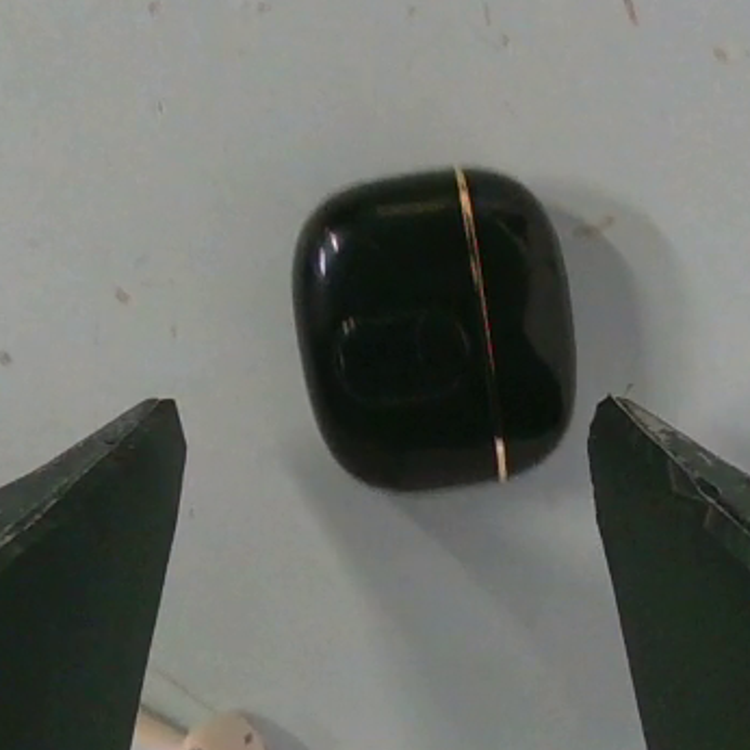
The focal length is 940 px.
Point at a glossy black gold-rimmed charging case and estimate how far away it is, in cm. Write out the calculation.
Location: (434, 293)
Endpoints: (412, 174), (459, 485)
Size in the image = √((459 − 412)² + (485 − 174)²) = 315 px
True size ≈ 5.1 cm
Distance from the camera = focal length × true size / size in the image = 940 × 5.1 / 315 = 15.2 cm
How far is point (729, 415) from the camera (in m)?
0.172
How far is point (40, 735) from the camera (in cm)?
8.9
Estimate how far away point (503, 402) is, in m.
0.147
